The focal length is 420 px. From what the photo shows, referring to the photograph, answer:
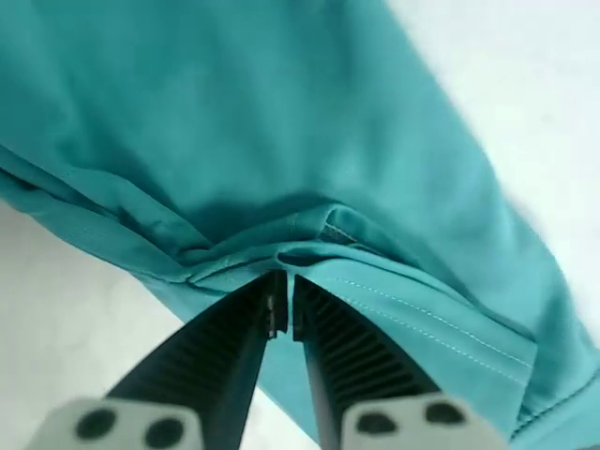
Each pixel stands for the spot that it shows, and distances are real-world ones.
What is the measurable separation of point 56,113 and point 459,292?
0.504 ft

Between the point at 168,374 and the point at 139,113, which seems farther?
the point at 139,113

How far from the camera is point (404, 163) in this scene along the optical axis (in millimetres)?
150

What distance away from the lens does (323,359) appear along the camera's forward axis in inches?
3.72

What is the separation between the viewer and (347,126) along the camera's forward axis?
145 mm

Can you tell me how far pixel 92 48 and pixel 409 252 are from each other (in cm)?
12.5

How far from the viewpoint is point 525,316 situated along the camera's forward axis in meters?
0.168

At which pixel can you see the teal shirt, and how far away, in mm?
(234, 112), 142 mm

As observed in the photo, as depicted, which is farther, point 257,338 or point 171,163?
point 171,163

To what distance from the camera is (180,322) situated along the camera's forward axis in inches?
6.76

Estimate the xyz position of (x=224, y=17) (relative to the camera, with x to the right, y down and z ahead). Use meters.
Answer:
(-0.027, -0.066, 0.134)

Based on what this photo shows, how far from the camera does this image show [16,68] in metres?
0.127

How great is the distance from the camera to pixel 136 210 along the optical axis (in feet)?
0.467

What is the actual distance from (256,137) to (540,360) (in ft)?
0.475

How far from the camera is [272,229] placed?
14.5cm

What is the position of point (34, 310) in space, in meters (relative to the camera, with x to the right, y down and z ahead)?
(-0.110, 0.034, 0.168)

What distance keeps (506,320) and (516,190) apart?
52 millimetres
